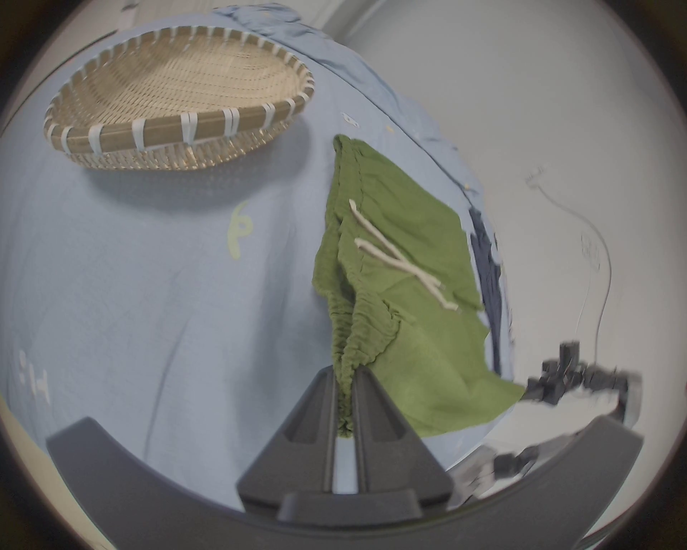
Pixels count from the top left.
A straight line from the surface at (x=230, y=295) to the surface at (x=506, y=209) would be 1.54 m long.
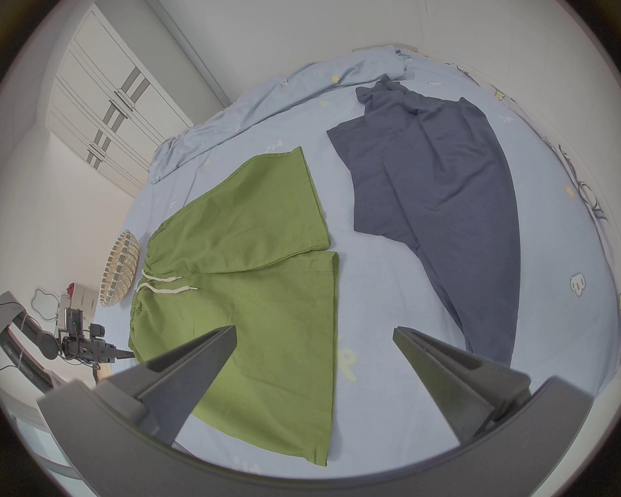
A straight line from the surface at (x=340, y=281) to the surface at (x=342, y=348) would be 0.08 m long.
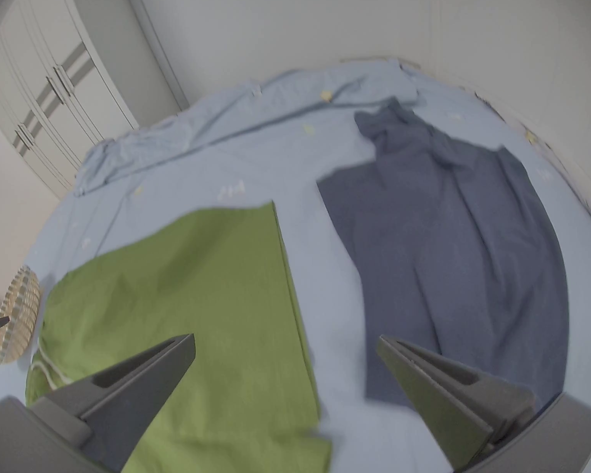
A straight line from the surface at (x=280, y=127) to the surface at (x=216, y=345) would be 0.46 m long.
